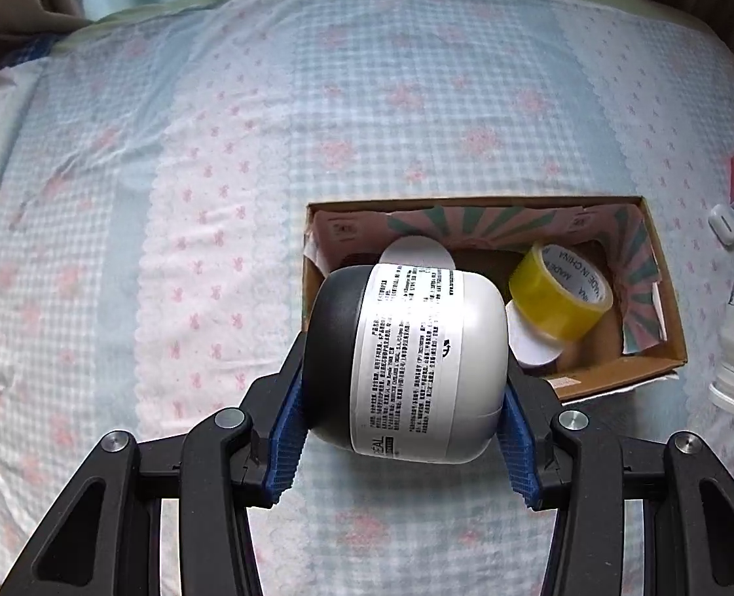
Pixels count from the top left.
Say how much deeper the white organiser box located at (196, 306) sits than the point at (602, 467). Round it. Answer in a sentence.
No white organiser box in view, so I can't say.
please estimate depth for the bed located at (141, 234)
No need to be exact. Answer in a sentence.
From where the picture was taken, the bed located at (141, 234) is about 427 mm away.
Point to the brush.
I can't spot any brush.
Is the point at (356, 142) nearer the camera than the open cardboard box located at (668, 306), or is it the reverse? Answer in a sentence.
The point at (356, 142) and the open cardboard box located at (668, 306) differ in depth, and the closer of them is the open cardboard box located at (668, 306).
